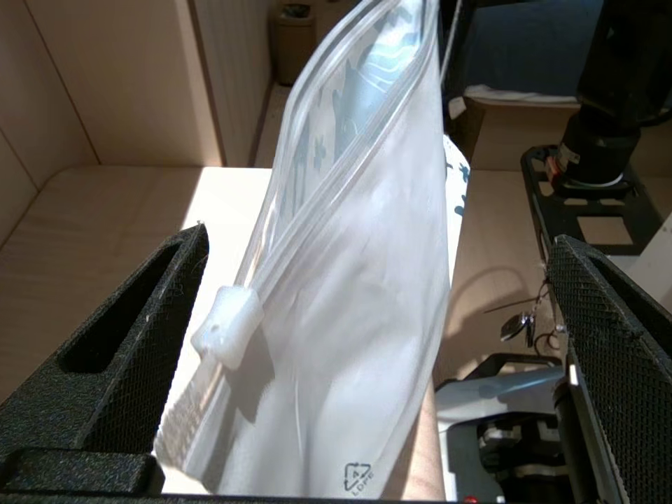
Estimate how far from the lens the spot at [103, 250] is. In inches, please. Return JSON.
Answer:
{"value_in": 15.4}
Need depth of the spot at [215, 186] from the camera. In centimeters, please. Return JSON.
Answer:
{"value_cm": 44.8}
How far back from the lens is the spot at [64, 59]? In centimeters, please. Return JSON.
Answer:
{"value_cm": 38.8}
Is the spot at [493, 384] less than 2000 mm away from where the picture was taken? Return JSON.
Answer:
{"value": true}
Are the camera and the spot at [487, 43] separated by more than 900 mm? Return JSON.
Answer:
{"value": true}
